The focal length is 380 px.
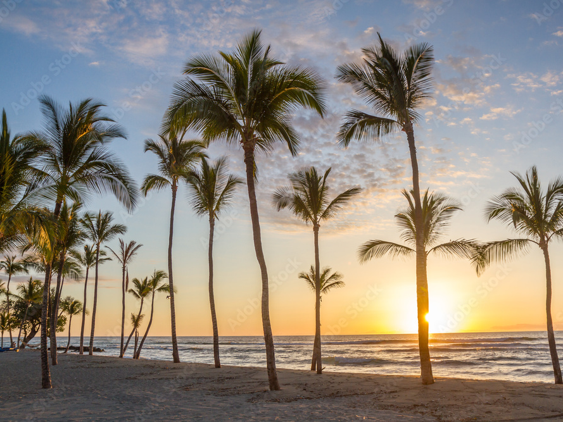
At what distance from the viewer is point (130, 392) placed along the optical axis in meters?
11.3

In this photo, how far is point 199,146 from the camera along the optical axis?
68.9 ft

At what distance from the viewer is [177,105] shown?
11.5 meters

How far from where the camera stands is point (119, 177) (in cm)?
1364

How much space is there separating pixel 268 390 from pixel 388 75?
10.4m

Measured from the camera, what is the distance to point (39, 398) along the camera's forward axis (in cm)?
1016

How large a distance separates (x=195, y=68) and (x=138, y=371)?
14.2 meters

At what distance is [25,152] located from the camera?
1030 cm

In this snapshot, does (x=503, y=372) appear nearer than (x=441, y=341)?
Yes

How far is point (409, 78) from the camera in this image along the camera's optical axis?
12.1m

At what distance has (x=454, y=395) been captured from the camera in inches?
379

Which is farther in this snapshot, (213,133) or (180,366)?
(180,366)

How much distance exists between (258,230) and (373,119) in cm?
546

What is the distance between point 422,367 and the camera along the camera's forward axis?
11.2 m

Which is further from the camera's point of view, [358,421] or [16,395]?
[16,395]

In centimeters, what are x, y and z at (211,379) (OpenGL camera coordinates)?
(-260, -633, -1433)

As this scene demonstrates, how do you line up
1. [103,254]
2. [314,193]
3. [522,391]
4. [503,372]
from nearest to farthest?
[522,391] < [314,193] < [503,372] < [103,254]

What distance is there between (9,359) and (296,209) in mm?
23629

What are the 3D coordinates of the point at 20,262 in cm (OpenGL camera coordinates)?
(-1674, -329, -2495)

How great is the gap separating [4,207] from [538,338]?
82.6 m

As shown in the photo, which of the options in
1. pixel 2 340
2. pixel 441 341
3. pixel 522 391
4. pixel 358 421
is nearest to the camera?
pixel 358 421

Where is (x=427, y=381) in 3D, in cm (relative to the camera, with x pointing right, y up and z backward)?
(435, -508, -1114)

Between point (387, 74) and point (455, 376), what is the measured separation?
19.8 m
